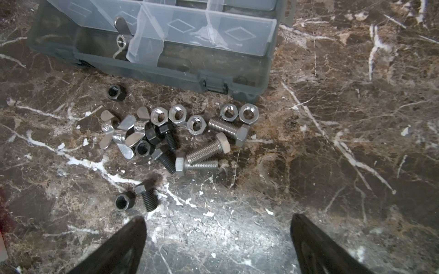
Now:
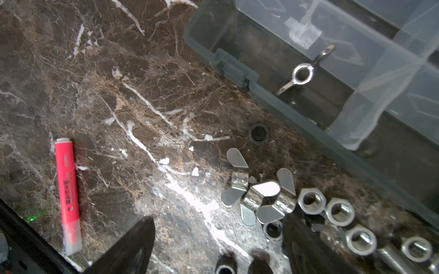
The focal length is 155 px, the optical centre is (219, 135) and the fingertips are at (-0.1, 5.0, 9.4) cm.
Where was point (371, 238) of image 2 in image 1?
[200, 119]
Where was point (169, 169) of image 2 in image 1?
[66, 150]
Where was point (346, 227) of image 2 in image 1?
[185, 121]
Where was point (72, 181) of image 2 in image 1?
out of view
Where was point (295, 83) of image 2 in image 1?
[121, 50]
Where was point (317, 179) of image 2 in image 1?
[165, 104]
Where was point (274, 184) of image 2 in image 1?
[130, 117]
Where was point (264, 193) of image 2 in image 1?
[127, 127]
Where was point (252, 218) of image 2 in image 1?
[129, 150]
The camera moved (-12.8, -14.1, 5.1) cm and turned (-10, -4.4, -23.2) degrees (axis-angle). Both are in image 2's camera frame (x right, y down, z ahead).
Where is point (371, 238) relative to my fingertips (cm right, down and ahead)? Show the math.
Match in image 1: (200, 119)
Lens distortion: small
Without the rotation = (200, 119) rotated by (10, 4.4, 23.2) degrees = (225, 88)
Parallax in y = 88 − 238 = -150 px
Pixels from centre = 88 − 135 = -47 px
Depth = (focal length × move down − pixels from centre × move ahead) ÷ parallax = (155 × (-14.1) − (-47) × 5.1) ÷ (-150) = (-2185.5 − (-239.7)) ÷ (-150) = -1945.8 ÷ (-150) = 13.0 cm
Right of the camera ≈ 12.8 cm
Down from the camera ≈ 8.1 cm
From the fingertips = (right, down, depth) − fingertips = (12.8, 8.1, 13.0) − (-0.1, 5.0, 9.4) = (12.9, 3.1, 3.6) cm
Between the fingers? no
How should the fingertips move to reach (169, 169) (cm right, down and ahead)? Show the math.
Match in image 1: (66, 150)
Lens distortion: small
Without the rotation = (66, 150) rotated by (10, 4.4, 23.2) degrees = (95, 67)
Parallax in y = 67 − 169 = -102 px
Pixels from centre = 67 − 135 = -68 px
Depth = (focal length × move down − pixels from centre × move ahead) ÷ parallax = (155 × (-14.1) − (-68) × 5.1) ÷ (-102) = (-2185.5 − (-346.8)) ÷ (-102) = -1838.7 ÷ (-102) = 18.0 cm
Right of the camera ≈ -5.8 cm
Down from the camera ≈ 3.7 cm
From the fingertips = (right, down, depth) − fingertips = (-5.8, 3.7, 18.0) − (-0.1, 5.0, 9.4) = (-5.7, -1.3, 8.6) cm
Between the fingers? no
